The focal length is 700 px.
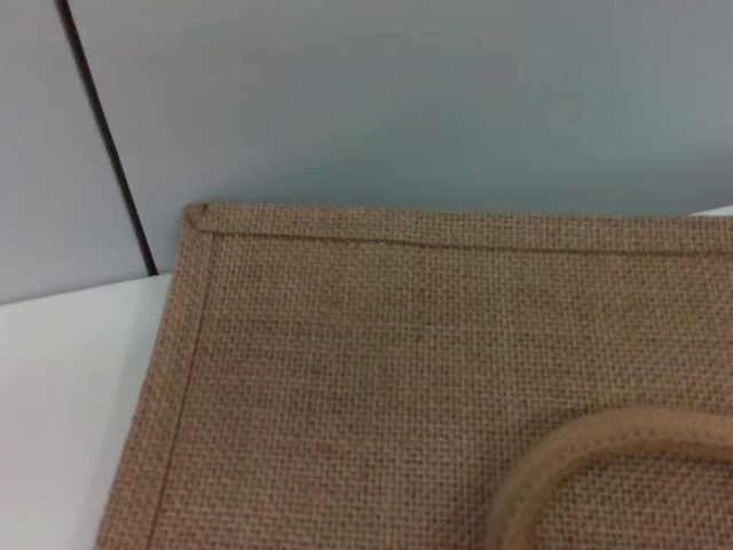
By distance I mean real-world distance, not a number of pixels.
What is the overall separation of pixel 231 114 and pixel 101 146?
0.045 metres

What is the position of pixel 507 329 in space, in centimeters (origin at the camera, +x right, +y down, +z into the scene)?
(5.1, 1.7, 23.7)

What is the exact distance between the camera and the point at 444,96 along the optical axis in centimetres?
23.8

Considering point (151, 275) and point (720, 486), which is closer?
point (720, 486)

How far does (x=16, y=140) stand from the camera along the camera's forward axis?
22.7cm

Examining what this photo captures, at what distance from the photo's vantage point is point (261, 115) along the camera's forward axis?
0.233m

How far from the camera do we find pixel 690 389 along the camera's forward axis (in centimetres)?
22.5

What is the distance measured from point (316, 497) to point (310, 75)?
132 mm

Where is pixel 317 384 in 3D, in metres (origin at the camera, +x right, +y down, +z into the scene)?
(-0.013, 0.035, 0.228)

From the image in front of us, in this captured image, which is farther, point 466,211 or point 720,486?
point 466,211

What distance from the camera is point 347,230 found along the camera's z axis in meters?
0.255

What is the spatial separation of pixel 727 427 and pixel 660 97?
118mm

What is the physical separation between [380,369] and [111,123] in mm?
118

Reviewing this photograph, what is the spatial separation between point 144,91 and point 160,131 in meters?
0.015

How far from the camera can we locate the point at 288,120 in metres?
0.236

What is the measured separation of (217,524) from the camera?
20.4cm

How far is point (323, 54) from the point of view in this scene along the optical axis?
0.722 feet

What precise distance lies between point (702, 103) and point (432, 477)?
0.168m

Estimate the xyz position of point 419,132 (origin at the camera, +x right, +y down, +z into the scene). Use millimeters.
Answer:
(22, -52, 248)

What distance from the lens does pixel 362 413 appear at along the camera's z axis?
222mm
